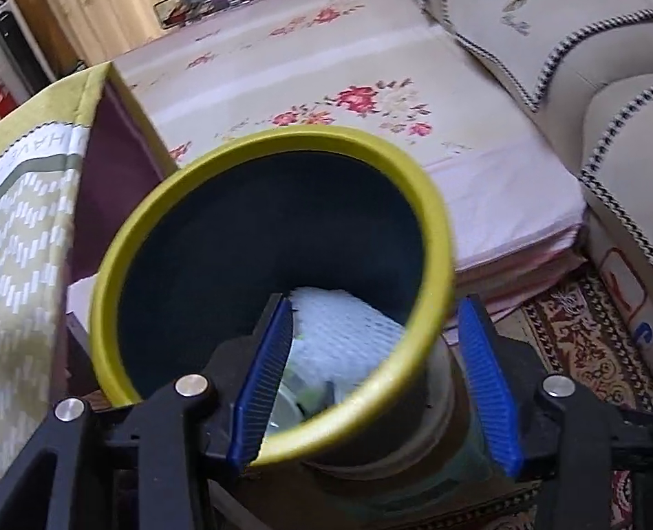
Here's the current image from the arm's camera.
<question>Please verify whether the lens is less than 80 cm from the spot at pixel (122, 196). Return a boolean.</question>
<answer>True</answer>
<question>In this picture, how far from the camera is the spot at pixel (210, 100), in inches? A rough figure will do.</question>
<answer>About 54 in.</answer>
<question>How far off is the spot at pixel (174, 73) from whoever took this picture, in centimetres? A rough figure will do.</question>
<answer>164 cm, roughly.</answer>
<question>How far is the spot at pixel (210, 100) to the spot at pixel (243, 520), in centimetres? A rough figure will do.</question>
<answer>128 cm</answer>
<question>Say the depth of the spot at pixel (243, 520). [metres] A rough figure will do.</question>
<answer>Approximately 0.52 m.</answer>
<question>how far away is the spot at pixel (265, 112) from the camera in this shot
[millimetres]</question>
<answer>Maybe 1213 mm.</answer>
